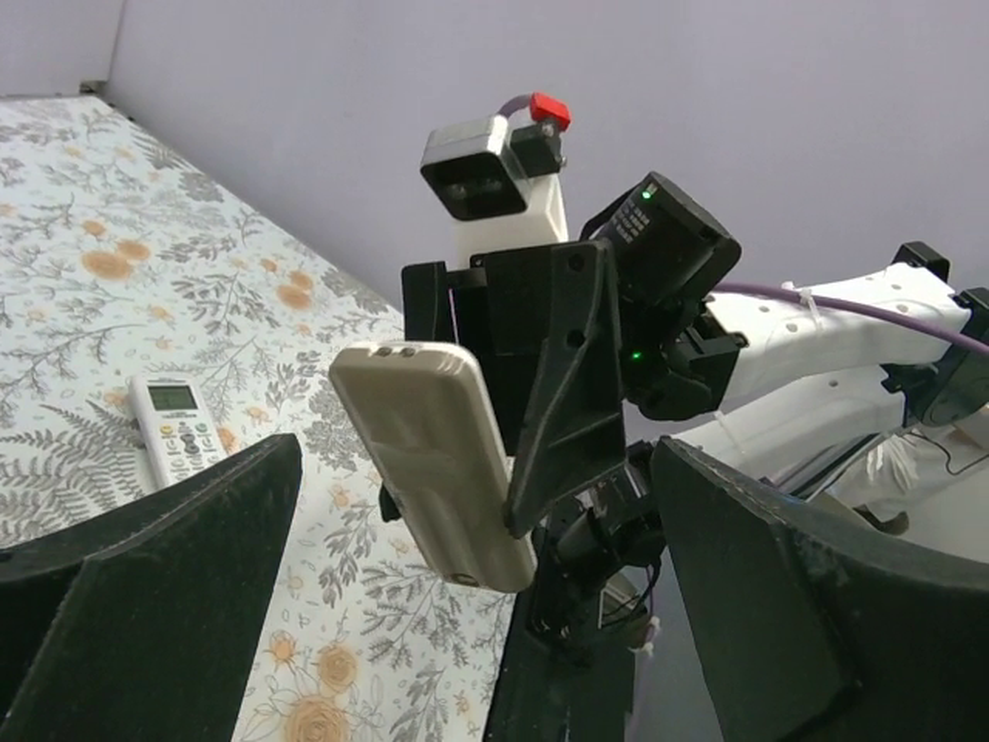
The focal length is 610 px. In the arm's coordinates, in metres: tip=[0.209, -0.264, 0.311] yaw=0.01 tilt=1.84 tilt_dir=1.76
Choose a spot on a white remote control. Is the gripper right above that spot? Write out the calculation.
White remote control: at (183, 444)
Going straight down, the gripper lands: below the image
Offset right in the image ≈ -0.089 m
Offset up in the image ≈ 0.219 m
Image right, in the arm's axes = (cos(yaw), sin(yaw)) = (cos(0.01), sin(0.01)) = (1.000, 0.010)
Image up, in the arm's axes = (-sin(yaw), cos(yaw)) = (-0.010, 1.000)
Move = offset right * image right + offset up * image up = -0.089 * (1.000, 0.010) + 0.219 * (-0.010, 1.000) = (-0.091, 0.218) m
Goal = tip + move = (0.209, -0.264) + (-0.091, 0.218) = (0.118, -0.046) m
Distance to move = sqrt((-0.091)^2 + 0.218^2) = 0.236 m
Lined up (within 0.02 m)? 0.236 >= 0.02, so no
